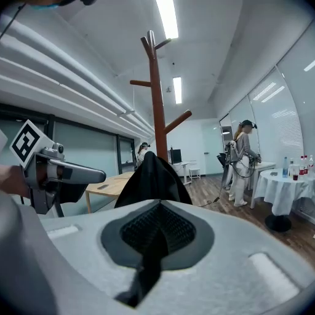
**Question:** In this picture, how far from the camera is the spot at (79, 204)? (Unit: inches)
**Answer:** Approx. 51.4 inches

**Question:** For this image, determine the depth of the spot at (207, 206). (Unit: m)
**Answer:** Approx. 1.705 metres

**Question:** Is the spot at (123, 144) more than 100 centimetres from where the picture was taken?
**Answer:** Yes

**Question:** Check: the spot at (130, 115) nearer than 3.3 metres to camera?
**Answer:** Yes

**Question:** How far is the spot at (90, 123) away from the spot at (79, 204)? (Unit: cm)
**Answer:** Approx. 156.4 centimetres

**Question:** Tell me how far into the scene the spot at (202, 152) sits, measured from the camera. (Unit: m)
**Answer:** Approx. 3.872 metres

